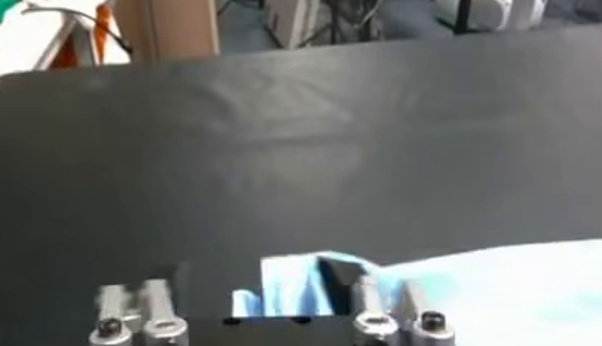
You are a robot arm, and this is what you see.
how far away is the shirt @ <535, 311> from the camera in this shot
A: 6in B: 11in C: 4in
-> B
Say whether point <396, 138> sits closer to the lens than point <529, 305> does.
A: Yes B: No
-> B
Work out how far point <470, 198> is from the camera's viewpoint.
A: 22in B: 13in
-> B
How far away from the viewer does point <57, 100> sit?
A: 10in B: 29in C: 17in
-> C
